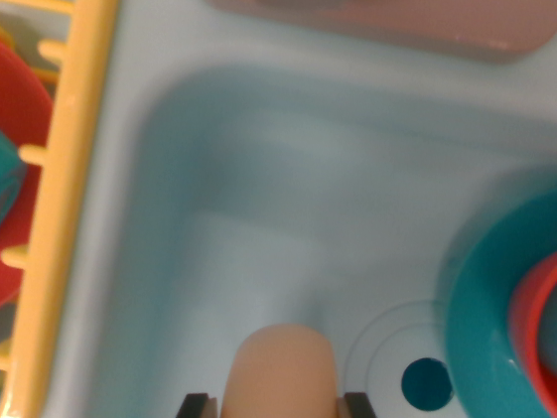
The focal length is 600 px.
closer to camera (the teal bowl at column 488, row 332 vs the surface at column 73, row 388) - The surface at column 73, row 388.
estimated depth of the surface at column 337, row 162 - 20.7 centimetres.
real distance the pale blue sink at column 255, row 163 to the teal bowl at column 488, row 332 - 9.3 centimetres.
